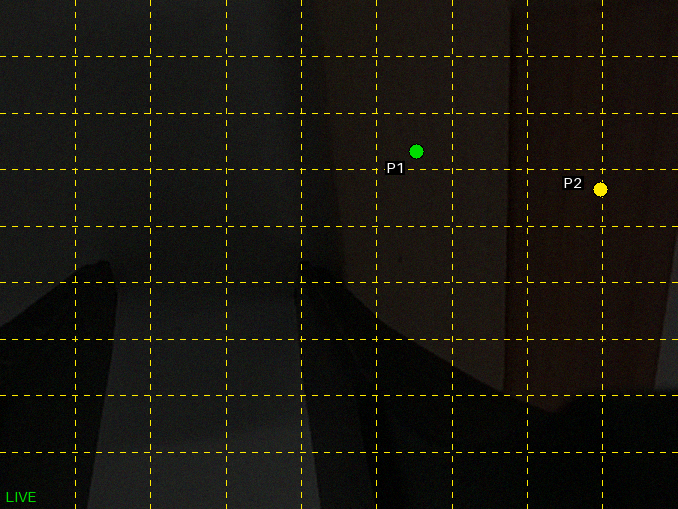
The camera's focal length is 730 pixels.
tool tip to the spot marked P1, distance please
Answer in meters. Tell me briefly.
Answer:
0.053 m.
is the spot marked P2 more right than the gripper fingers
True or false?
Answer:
true
